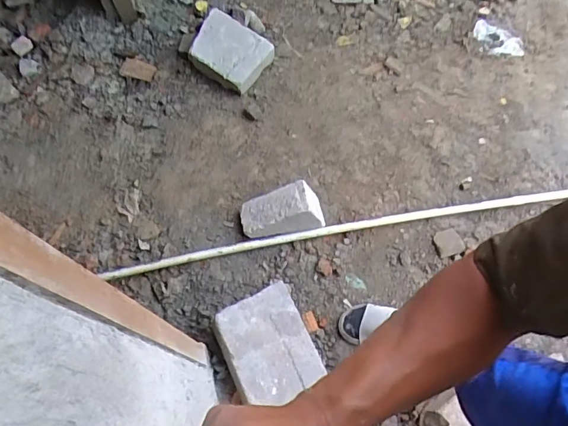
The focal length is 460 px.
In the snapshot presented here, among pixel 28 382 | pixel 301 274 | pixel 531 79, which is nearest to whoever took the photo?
pixel 28 382

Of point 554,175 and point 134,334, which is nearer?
point 134,334

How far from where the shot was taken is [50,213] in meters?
1.294

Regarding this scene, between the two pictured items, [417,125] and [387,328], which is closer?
[387,328]

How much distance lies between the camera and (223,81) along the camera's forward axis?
144.5cm

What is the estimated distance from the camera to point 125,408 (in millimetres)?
480

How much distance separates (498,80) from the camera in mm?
1590

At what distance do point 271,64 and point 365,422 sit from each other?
1.350 meters

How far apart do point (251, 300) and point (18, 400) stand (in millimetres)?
801

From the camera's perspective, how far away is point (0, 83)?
1428mm

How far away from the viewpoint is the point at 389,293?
3.971 feet

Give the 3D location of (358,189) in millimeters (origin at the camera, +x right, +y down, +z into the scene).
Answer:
(213, -67, 1311)

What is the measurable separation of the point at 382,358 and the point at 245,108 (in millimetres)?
1189

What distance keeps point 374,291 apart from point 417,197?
0.322 m

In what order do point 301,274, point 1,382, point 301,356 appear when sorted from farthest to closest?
point 301,274 > point 301,356 > point 1,382

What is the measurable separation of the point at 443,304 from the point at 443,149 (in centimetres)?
116.3

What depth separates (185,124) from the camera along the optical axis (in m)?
1.420

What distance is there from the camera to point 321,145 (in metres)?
1.375

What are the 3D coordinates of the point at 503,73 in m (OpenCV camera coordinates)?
(0.771, -0.491, 1.608)

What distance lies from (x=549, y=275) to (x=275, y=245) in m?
0.953

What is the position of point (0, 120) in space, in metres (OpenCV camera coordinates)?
(-0.871, -0.286, 1.407)

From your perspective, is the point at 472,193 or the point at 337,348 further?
the point at 472,193

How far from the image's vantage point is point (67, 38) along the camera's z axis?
4.990 ft
